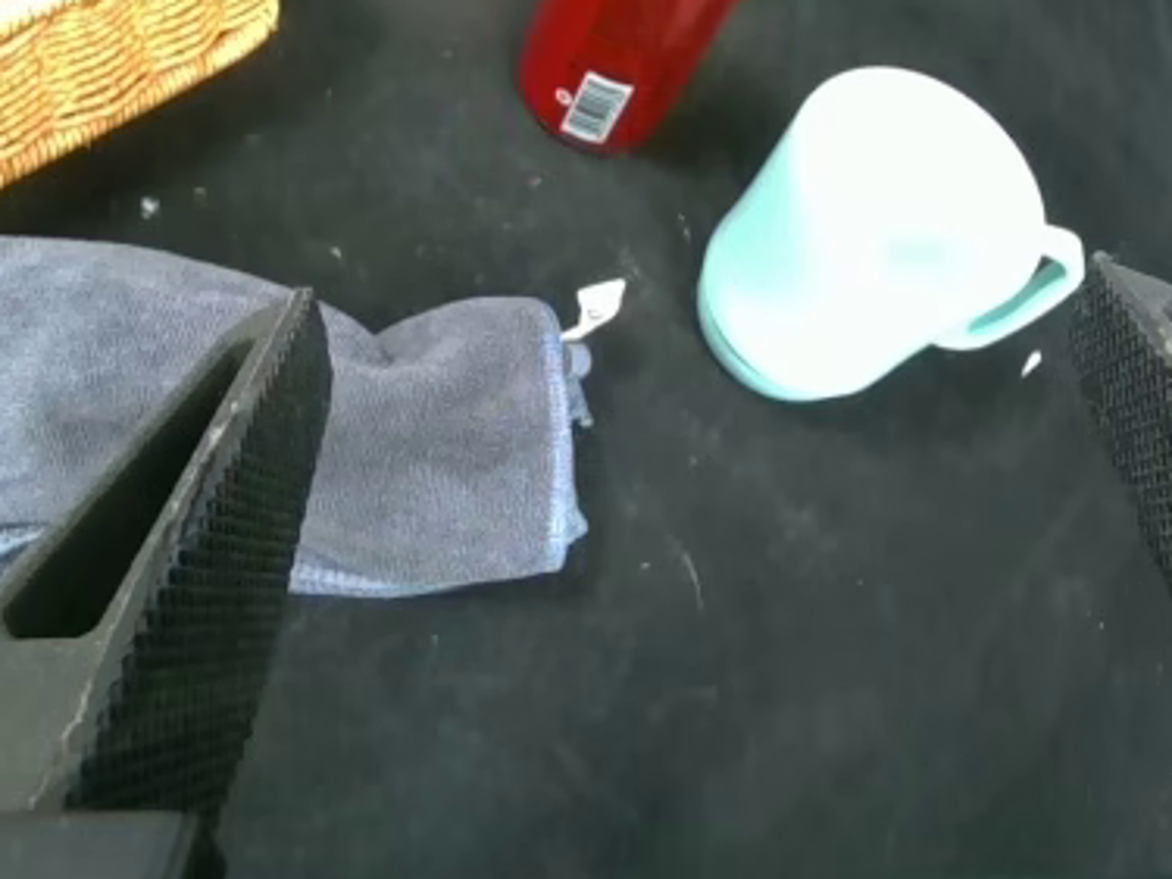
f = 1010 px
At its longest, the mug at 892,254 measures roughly 4 inches.
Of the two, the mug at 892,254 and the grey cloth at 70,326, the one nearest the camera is the grey cloth.
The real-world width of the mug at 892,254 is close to 3 inches.
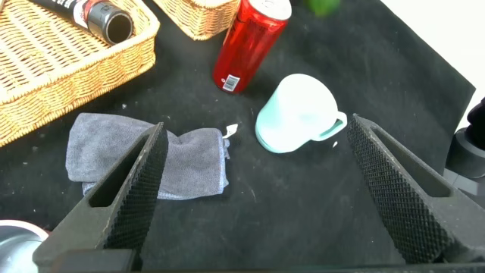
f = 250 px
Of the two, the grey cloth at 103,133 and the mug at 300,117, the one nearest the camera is the grey cloth.
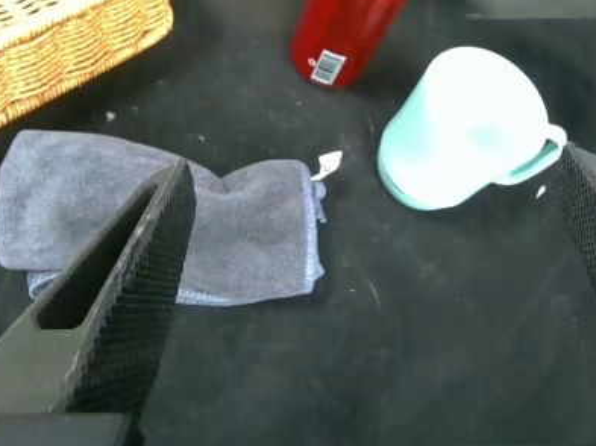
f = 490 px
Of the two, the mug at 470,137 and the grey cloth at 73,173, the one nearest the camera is the grey cloth.
